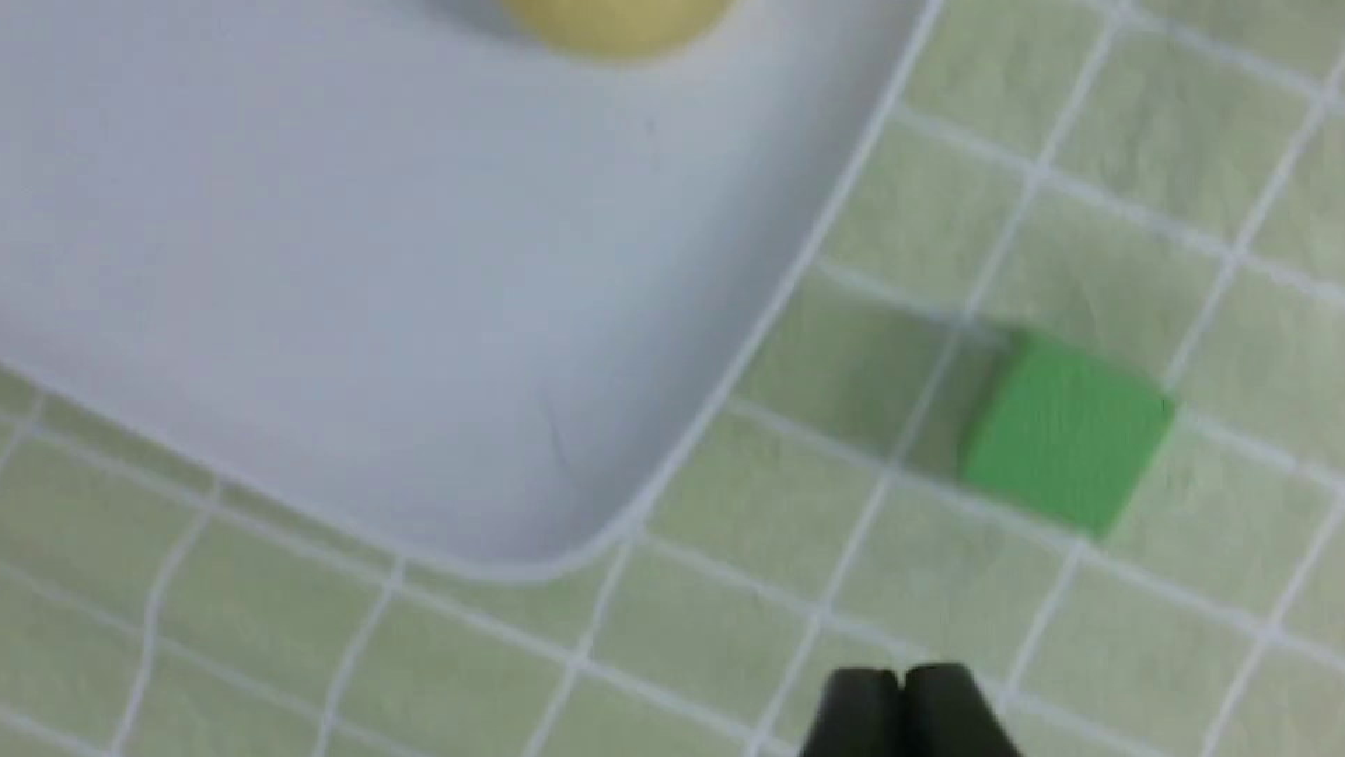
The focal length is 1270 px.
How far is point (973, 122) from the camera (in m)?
0.289
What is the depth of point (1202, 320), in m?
0.291
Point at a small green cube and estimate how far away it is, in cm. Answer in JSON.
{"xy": [1075, 419], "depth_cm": 26.2}
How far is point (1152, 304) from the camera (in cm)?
29.2
